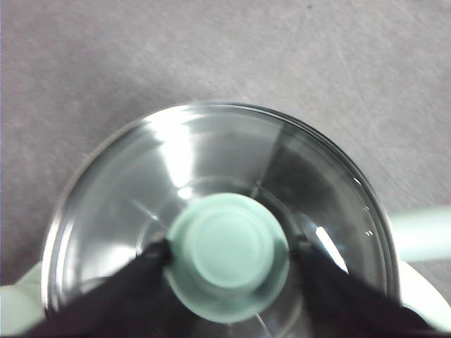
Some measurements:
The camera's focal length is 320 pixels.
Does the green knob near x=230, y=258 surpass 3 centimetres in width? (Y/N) Y.
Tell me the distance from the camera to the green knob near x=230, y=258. Around 11.4 centimetres.
